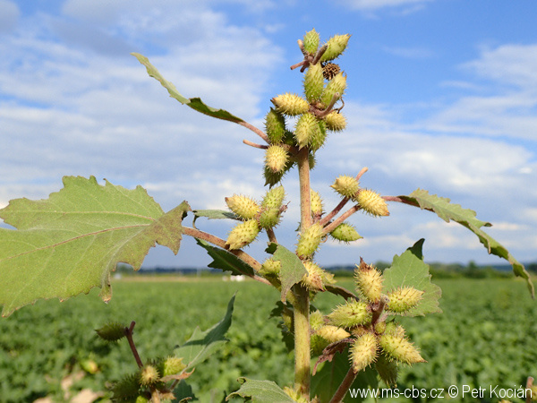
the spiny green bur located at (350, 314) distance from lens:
13.9in.
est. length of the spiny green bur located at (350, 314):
0.8in.
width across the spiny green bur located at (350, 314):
0.5in.
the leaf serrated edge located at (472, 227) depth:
14.5in.
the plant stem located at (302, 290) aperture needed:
0.3in.
